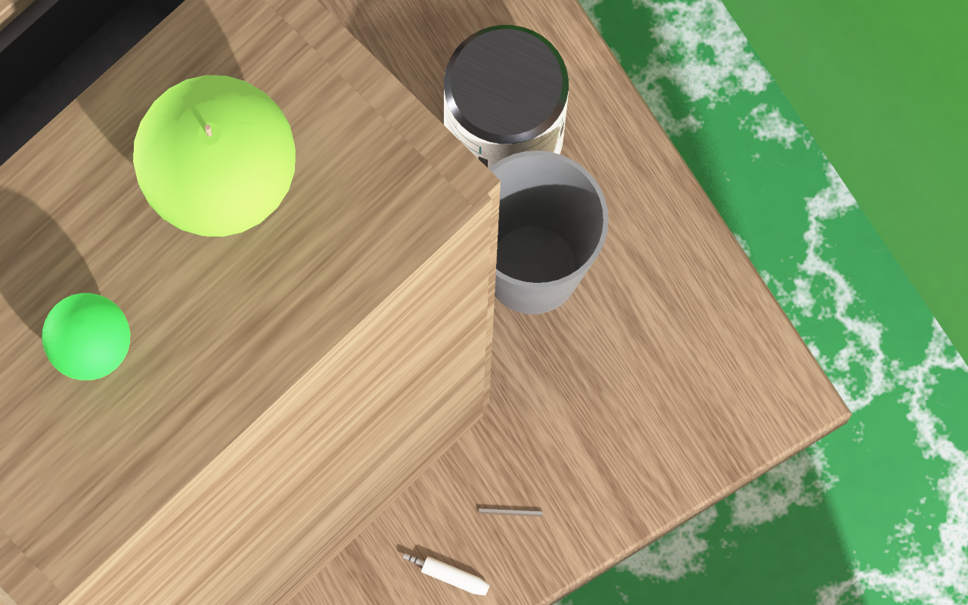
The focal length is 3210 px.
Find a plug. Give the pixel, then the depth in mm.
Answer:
(451,575), 1921 mm

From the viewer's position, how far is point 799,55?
2633 millimetres

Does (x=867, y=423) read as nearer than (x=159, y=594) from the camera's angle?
No

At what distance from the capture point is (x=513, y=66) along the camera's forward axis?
74.66 inches

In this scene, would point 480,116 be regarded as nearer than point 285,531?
No

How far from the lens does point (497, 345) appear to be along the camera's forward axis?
1968 millimetres

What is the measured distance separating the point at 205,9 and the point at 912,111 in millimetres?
1026

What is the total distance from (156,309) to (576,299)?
53.5cm

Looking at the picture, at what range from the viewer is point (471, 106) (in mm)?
1890

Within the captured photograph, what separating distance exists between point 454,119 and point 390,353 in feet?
1.099

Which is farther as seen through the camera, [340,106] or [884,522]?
[884,522]

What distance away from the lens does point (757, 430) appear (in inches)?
77.00

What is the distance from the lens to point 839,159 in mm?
2693

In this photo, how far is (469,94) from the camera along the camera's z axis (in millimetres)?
1892

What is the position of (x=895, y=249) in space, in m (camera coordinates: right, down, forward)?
(0.345, -0.044, 2.688)

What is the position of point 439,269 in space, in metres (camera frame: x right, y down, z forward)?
(-0.021, -0.016, 1.528)

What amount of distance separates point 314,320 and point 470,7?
0.577m

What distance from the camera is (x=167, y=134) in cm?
143.7
